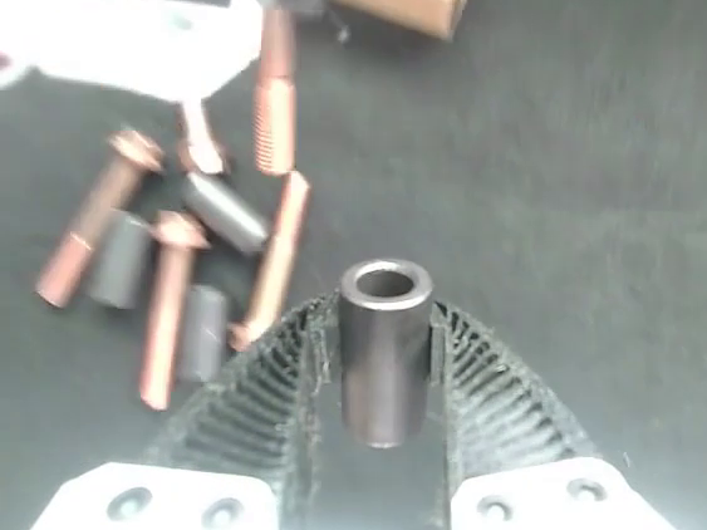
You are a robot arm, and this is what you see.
<question>How far away does the dark held sleeve sit from the point where this was shot, in cm? Round it. Reply in plain English.</question>
<answer>Around 12 cm.</answer>
<question>I'm curious how wide the dark held sleeve is. Give it in cm. Round it. Reply in plain English.</question>
<answer>About 2 cm, judging by the image.</answer>
